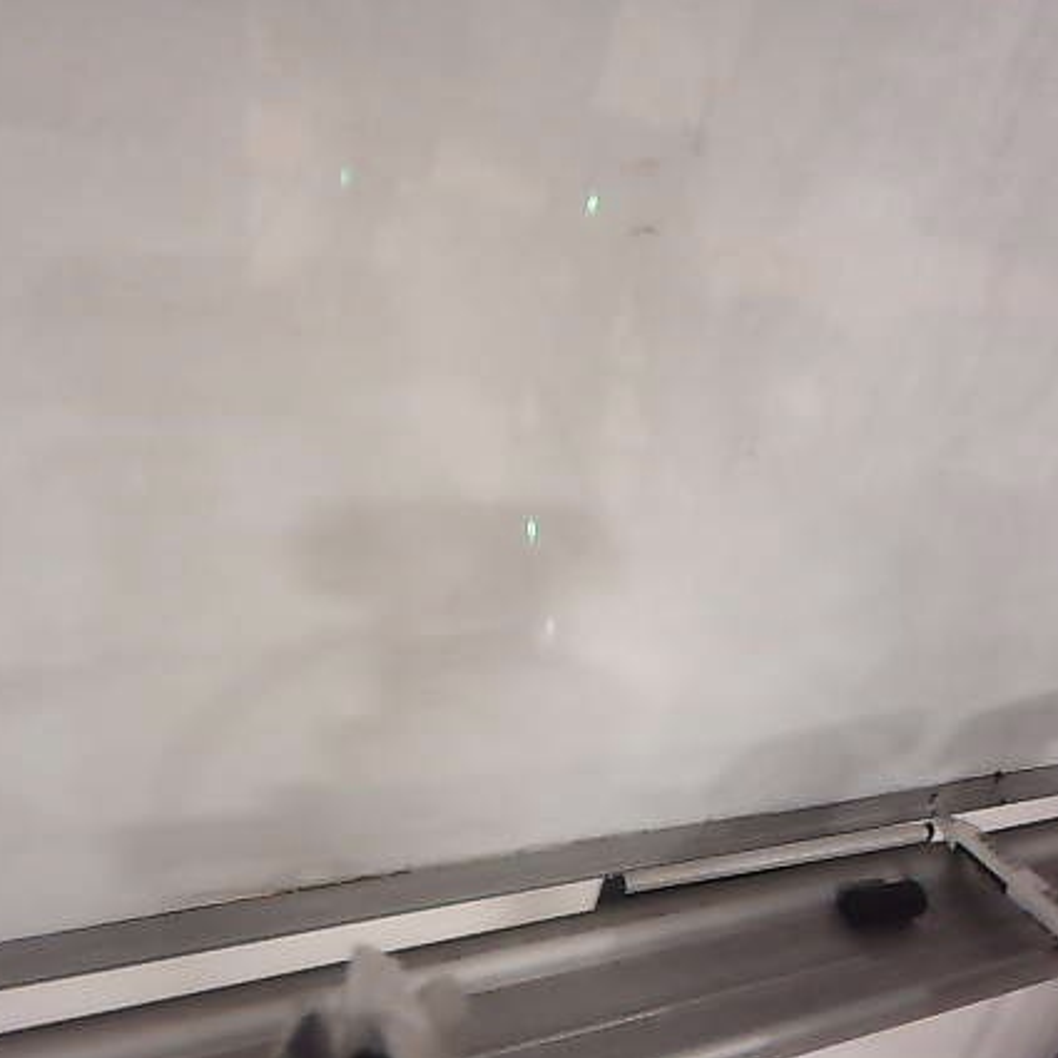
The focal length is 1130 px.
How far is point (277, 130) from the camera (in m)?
0.228
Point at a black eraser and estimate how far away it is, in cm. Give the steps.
Pixel: (872, 904)
Endpoints: (837, 903), (927, 903)
Size in the image = 927 - 837 = 90 px
Physical size ≈ 3.8 cm
Distance = focal length × physical size / size in the image = 1130 × 3.8 / 90 = 47.7 cm
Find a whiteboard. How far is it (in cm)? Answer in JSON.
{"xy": [230, 446], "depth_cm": 26.0}
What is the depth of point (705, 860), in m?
0.426
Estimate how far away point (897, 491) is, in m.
0.368
